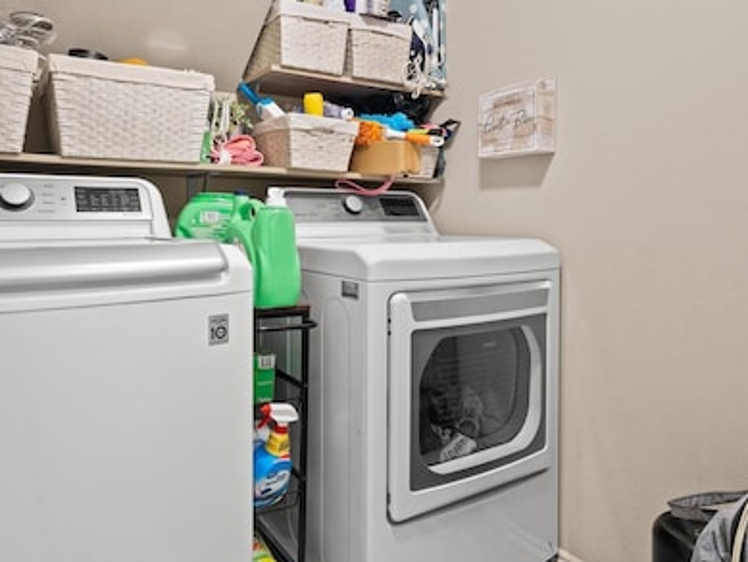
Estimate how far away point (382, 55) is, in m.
2.041
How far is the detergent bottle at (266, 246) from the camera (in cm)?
143.3
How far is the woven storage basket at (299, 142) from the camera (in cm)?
191.8
